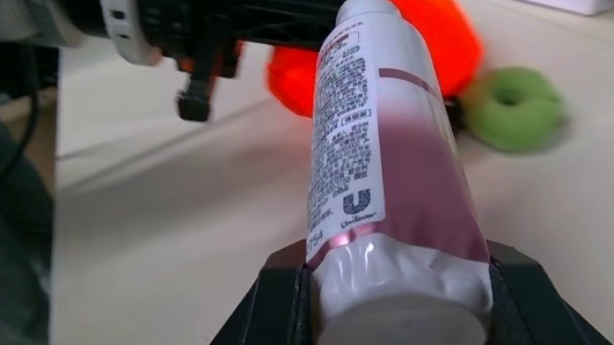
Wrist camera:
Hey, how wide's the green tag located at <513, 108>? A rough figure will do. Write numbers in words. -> Five centimetres.
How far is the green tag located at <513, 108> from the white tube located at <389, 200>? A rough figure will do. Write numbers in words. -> Nineteen centimetres.
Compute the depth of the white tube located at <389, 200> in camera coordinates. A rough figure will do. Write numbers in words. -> Eight centimetres.
